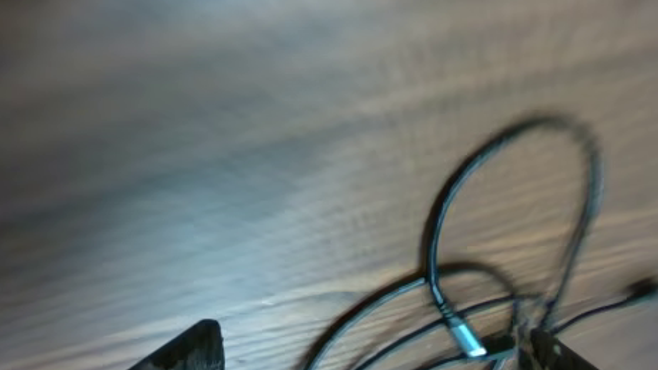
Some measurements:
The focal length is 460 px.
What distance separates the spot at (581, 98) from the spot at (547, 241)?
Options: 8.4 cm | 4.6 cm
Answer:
8.4 cm
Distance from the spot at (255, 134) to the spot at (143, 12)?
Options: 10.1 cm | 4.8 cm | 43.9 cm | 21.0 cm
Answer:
4.8 cm
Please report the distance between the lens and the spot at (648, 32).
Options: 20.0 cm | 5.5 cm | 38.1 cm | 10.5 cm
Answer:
20.0 cm
